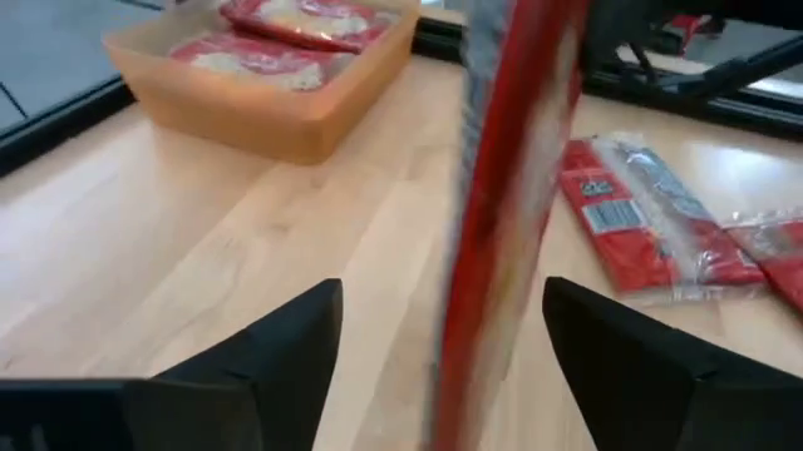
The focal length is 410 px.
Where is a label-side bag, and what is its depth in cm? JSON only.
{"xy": [665, 246], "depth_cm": 27.4}
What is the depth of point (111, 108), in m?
0.347
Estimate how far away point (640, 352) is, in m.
0.067
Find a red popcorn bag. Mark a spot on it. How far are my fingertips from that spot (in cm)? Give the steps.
Where the fingertips would meet: pixel (442, 300), depth ~ 11.0 cm
Red popcorn bag: pixel (333, 25), depth ~ 38.8 cm
Ahead = object depth - fingertip depth = 38.8 - 11.0 = 27.8 cm
Right of the fingertips ~ -7.9 cm
Down from the fingertips ~ -21.5 cm
Total distance = sqrt(ahead**2 + right**2 + down**2) = sqrt(27.8**2 + (-7.9)**2 + (-21.5)**2) = 36.0 cm
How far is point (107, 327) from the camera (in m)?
0.216
